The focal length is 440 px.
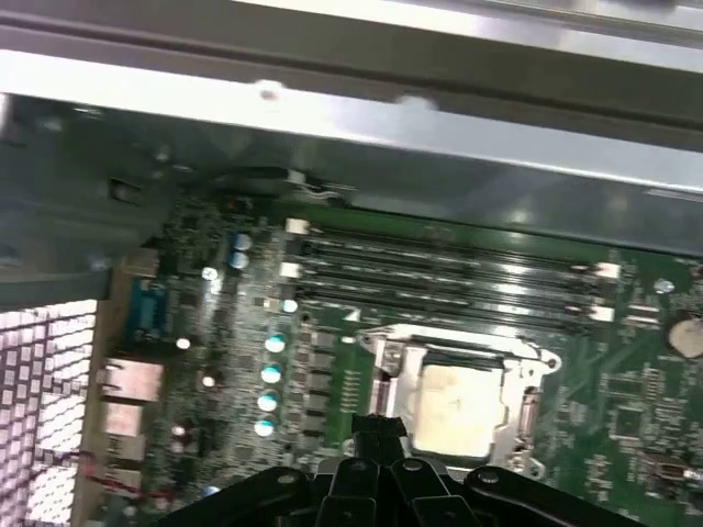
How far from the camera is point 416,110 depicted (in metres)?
0.069

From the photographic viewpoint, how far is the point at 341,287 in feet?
0.720

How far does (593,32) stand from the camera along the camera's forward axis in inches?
9.31

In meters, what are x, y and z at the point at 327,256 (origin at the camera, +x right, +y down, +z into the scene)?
(-0.012, -0.006, 0.217)

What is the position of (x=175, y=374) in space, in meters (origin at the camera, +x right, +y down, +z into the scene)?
(-0.089, 0.054, 0.218)

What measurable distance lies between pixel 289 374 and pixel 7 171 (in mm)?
158

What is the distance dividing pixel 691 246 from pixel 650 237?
27mm

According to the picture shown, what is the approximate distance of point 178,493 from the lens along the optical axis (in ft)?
0.712

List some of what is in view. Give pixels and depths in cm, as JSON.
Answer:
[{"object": "cpu", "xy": [461, 406], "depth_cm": 21.4}]

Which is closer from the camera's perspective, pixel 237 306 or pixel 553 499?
pixel 553 499

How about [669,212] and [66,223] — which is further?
[669,212]

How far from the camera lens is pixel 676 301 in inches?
8.81

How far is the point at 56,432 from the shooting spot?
0.538ft

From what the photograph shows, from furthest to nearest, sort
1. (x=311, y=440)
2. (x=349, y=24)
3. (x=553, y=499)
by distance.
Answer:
(x=311, y=440) > (x=553, y=499) > (x=349, y=24)

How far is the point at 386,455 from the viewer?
4.89 inches

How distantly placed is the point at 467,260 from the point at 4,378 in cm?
19.1

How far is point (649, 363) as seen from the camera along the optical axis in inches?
8.82
